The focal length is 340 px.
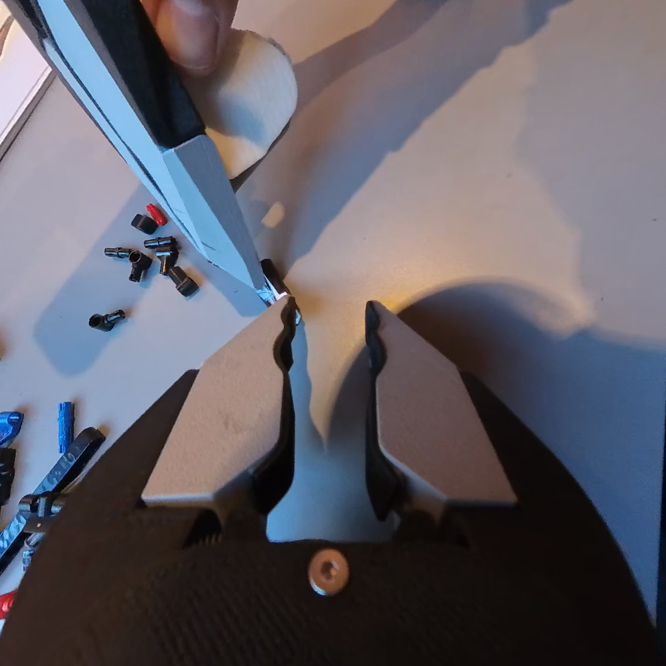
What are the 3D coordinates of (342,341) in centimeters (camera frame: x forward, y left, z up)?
(15.3, -0.4, -0.4)

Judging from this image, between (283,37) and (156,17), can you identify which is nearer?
(156,17)

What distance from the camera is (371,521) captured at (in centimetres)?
13.2

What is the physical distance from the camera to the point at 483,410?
8.2cm

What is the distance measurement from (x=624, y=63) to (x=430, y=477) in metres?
0.221

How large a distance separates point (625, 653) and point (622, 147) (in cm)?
18.9

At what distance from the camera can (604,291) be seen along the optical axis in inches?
5.47

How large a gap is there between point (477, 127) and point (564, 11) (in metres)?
0.082

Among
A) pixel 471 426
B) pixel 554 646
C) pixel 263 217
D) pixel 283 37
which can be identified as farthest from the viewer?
pixel 283 37

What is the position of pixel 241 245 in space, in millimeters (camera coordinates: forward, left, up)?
(130, 35, 33)

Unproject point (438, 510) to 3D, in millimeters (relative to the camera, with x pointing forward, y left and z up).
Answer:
(63, -20, -33)

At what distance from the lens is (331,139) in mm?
183

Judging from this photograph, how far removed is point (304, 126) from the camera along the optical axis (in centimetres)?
18.9

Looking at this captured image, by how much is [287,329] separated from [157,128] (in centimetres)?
6.6

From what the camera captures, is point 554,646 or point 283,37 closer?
point 554,646

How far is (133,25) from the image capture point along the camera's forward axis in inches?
3.05

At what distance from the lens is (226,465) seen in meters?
0.069

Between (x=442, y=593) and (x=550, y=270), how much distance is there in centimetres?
13.9

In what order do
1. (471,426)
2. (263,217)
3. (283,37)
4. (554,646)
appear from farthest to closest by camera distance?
(283,37) > (263,217) > (471,426) > (554,646)

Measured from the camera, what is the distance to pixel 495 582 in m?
0.048

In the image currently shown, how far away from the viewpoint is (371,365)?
0.110 meters

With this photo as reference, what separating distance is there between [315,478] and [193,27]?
154 mm

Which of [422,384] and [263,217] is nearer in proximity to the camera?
[422,384]
